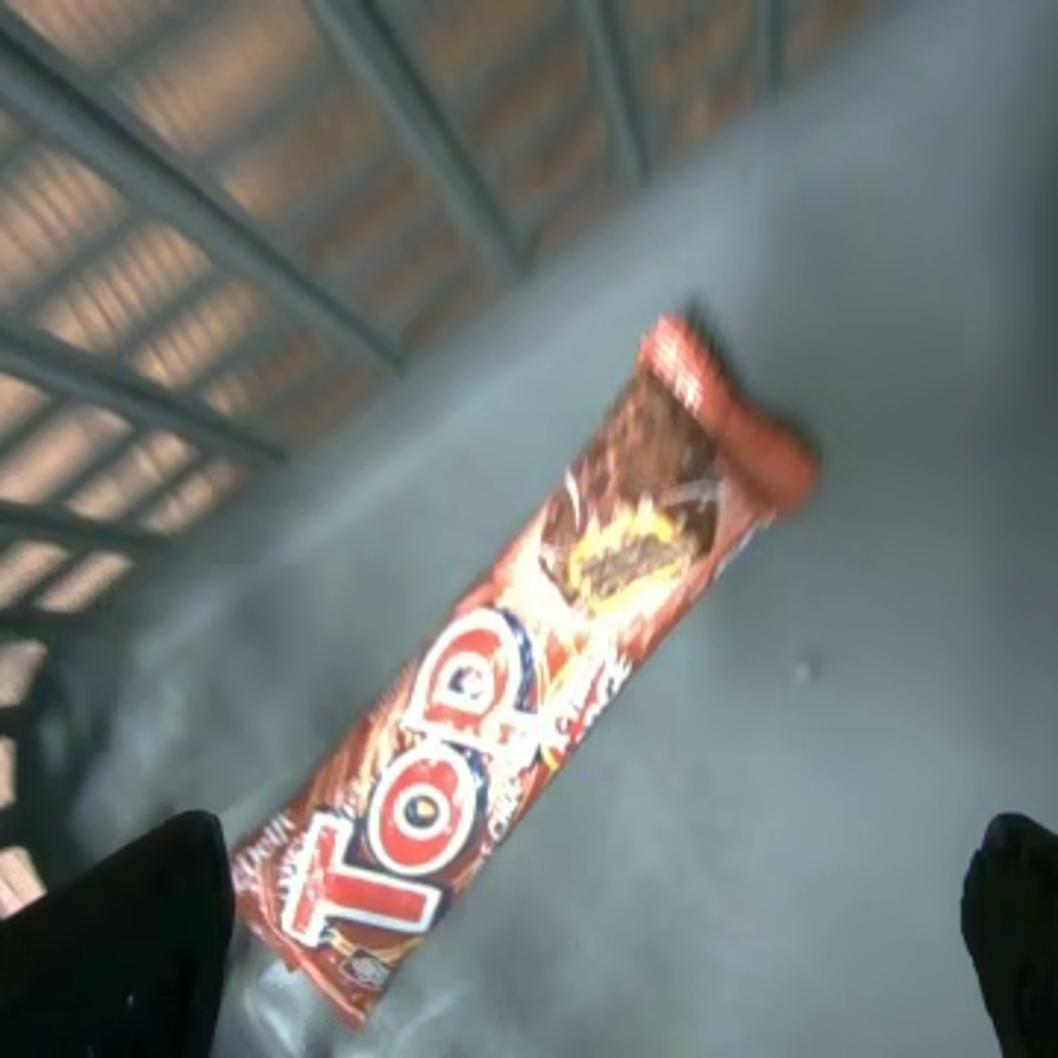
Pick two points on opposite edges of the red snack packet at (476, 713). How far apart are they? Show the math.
Physical size ≈ 17.0 cm
Endpoints: (277, 951), (742, 397)
Apparent size = √((742 − 277)² + (951 − 397)²) = 723 px
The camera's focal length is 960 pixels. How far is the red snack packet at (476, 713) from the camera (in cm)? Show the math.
Depth = focal length × physical size / apparent size = 960 × 17.0 / 723 = 22.6 cm
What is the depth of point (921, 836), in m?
0.22
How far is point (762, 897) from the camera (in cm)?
22.5
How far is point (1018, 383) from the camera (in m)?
0.22
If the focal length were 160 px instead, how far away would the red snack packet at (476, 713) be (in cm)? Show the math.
Depth = focal length × physical size / apparent size = 160 × 17.0 / 723 = 3.8 cm
